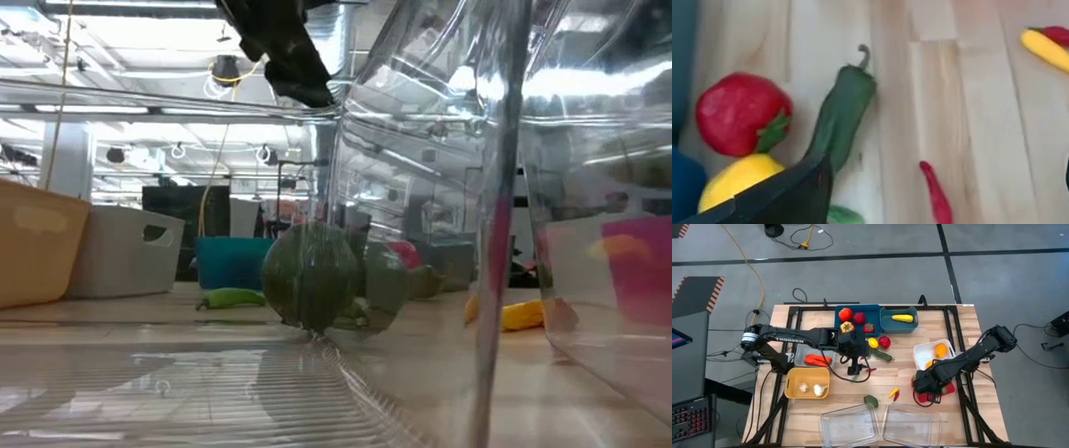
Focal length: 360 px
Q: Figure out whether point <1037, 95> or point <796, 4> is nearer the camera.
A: Closer: point <1037, 95>
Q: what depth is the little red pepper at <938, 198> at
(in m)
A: Estimated at 0.271 m.
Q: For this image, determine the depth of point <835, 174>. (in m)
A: Roughly 0.276 m.
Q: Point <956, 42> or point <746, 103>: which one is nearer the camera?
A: That's point <746, 103>.
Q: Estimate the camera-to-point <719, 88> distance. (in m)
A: I'd say 0.273 m.
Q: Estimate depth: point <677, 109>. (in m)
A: Point <677, 109> sits about 0.321 m away.
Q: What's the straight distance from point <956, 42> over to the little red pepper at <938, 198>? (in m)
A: I'd say 0.143 m.
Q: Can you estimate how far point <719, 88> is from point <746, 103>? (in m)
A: Approximately 0.024 m.
